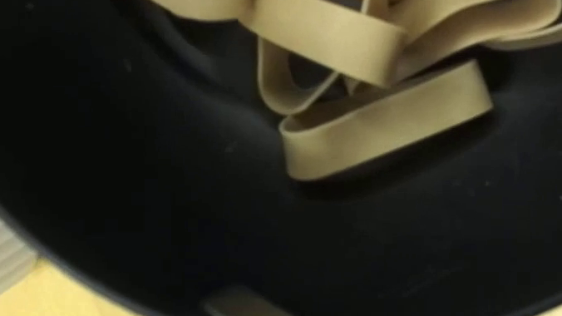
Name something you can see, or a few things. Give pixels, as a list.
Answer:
- black bowl [530, 210]

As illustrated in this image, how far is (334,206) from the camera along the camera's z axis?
16.6cm

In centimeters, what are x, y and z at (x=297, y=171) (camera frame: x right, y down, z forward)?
(0.5, 0.4, 17.3)

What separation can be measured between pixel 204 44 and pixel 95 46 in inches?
1.22

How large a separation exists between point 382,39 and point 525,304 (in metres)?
0.072

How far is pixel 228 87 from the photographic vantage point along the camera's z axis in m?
0.187

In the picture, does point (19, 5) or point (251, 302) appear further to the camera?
point (19, 5)

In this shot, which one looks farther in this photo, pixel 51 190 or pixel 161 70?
pixel 161 70

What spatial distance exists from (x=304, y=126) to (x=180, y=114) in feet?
0.123

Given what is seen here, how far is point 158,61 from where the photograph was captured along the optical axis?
18.6 cm

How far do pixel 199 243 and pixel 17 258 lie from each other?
3.83 inches

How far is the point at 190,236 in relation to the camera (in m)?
0.153

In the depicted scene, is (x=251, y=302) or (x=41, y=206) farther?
(x=41, y=206)

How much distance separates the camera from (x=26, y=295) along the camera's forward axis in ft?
0.798

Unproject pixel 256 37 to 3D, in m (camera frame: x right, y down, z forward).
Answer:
(-0.007, -0.036, 0.184)

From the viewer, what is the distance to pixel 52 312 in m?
0.242

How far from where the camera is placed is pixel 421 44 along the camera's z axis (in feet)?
0.545

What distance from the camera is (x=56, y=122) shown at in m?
0.160
